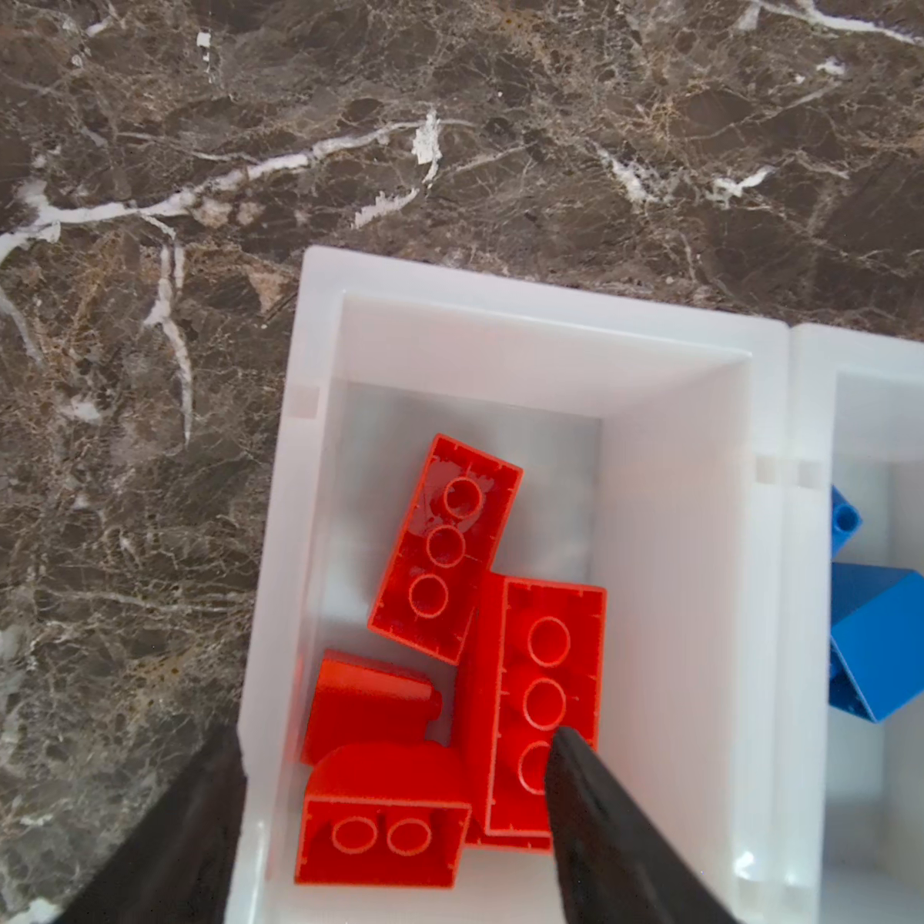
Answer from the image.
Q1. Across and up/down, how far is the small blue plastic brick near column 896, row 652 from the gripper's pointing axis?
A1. right: 16.4 cm / down: 3.9 cm

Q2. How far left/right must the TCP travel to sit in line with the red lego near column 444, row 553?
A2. right: 1.9 cm

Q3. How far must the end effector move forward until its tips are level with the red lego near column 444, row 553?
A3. approx. 8.1 cm

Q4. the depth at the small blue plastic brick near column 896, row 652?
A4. approx. 16.7 cm

